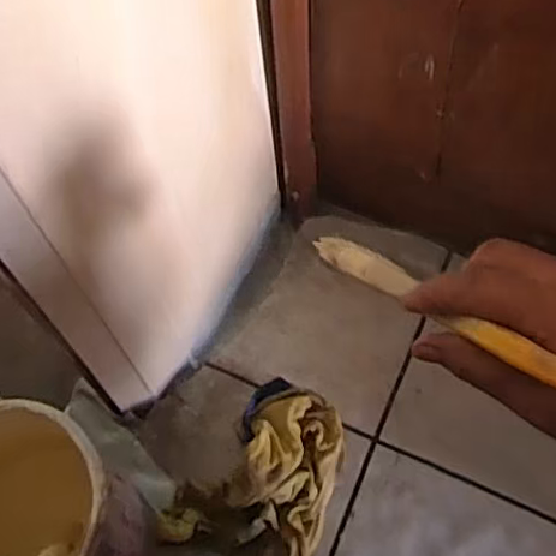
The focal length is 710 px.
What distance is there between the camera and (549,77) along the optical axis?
0.533m

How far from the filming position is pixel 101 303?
1.809ft

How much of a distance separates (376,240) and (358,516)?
0.304 m

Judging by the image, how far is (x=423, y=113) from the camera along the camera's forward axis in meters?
0.625

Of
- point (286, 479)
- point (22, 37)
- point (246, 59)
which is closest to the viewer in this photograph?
point (22, 37)

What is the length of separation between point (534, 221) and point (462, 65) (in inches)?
7.65

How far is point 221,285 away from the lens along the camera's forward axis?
31.71 inches

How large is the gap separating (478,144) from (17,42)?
42.7cm

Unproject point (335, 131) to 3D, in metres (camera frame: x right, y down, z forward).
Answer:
(0.059, -0.151, 0.720)

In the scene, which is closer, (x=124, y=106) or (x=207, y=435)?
(x=124, y=106)

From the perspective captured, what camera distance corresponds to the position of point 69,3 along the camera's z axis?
0.362 m

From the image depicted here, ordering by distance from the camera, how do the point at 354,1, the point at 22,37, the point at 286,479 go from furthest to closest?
the point at 286,479, the point at 354,1, the point at 22,37

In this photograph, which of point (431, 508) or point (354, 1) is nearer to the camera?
point (354, 1)

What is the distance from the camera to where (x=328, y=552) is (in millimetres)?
698

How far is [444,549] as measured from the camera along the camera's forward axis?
0.692 m

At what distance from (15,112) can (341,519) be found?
0.517 meters

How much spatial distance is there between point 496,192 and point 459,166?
1.74 inches

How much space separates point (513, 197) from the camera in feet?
2.198

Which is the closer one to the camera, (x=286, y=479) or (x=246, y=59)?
(x=246, y=59)

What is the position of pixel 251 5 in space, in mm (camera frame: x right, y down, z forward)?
(-22, -229, 583)

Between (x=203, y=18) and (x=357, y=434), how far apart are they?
438 millimetres

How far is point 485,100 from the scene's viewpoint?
23.04 inches

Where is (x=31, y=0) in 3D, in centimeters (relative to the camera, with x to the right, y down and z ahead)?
(-12.0, -13.5, 33.6)
